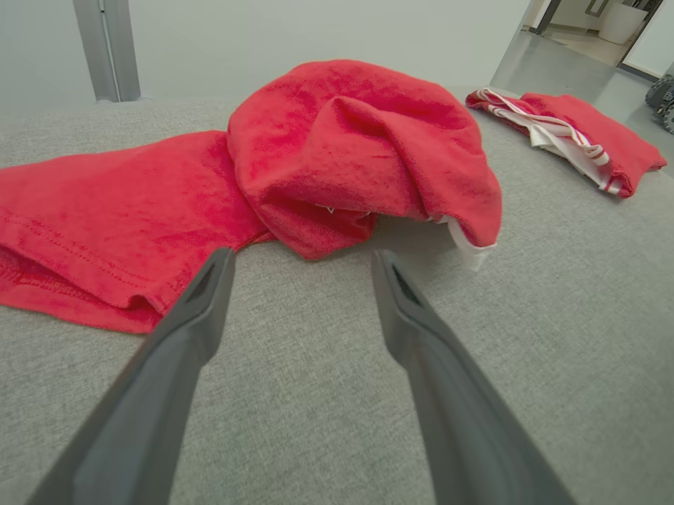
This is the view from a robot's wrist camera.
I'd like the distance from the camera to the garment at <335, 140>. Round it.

16cm

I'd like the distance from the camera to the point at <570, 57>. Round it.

318cm

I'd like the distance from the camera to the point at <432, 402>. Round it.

7cm

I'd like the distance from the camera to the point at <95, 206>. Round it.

16cm

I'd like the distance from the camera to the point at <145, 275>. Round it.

15cm

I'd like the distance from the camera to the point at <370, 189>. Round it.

16cm

